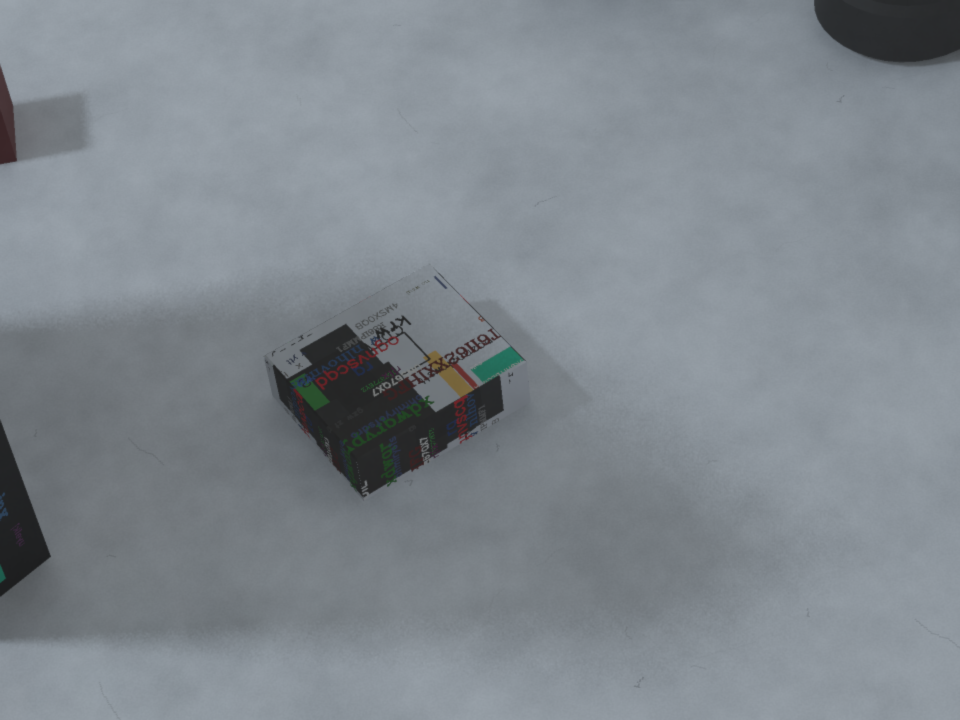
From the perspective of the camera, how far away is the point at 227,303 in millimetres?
1018

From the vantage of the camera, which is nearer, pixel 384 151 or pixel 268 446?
pixel 268 446

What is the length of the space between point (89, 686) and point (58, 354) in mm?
177

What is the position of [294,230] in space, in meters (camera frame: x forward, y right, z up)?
(1.045, -0.085, 0.059)

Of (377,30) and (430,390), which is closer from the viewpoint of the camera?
(430,390)

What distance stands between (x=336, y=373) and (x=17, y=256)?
189 millimetres

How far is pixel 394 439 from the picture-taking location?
3.033ft

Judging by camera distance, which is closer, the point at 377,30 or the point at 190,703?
the point at 190,703

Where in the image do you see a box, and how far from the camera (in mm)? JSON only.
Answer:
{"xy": [397, 380], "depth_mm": 944}

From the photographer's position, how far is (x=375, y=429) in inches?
36.52

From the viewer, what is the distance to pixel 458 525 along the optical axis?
92.7 cm

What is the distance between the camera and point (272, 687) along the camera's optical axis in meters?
0.883

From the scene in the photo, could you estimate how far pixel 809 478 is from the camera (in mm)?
929

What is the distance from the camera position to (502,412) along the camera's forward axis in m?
0.958

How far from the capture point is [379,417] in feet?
3.056

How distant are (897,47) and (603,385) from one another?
9.42 inches

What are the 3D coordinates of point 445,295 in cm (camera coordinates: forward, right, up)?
(97.3, -1.5, 2.8)

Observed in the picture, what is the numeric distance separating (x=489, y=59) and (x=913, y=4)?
0.204 metres
